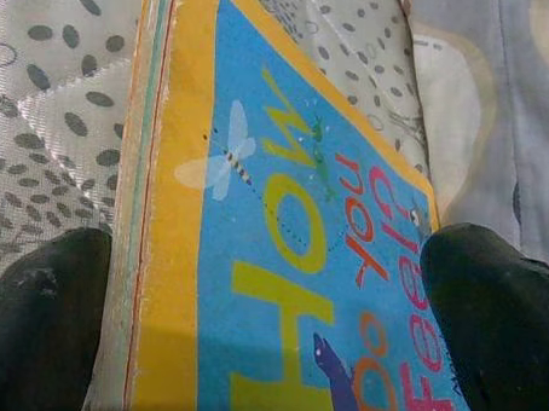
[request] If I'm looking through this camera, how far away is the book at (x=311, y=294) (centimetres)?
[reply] 13.0cm or so.
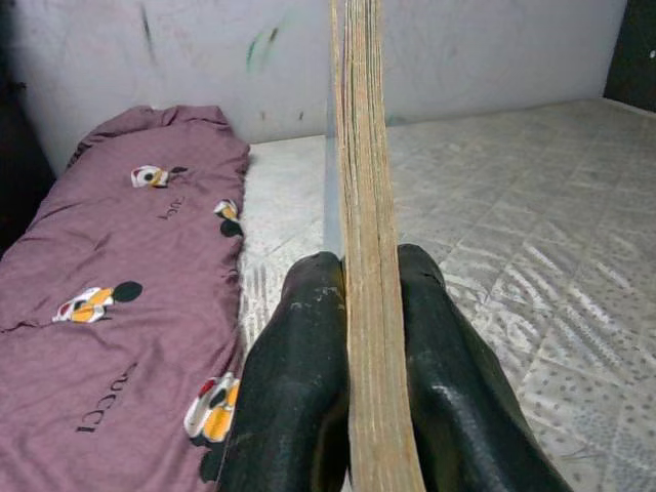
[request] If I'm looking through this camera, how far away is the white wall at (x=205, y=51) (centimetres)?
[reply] 118.9cm or so.
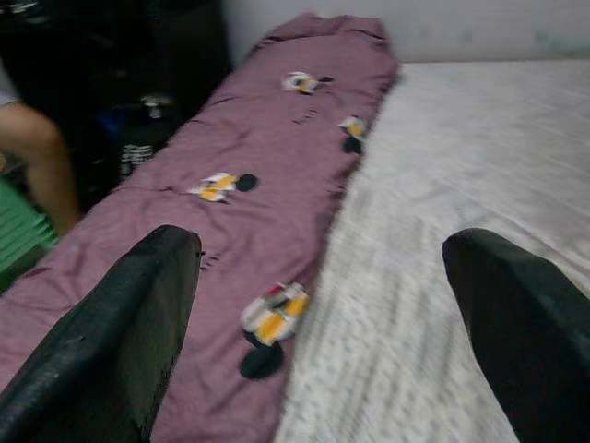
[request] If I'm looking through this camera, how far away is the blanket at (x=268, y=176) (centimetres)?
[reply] 70.8cm or so.
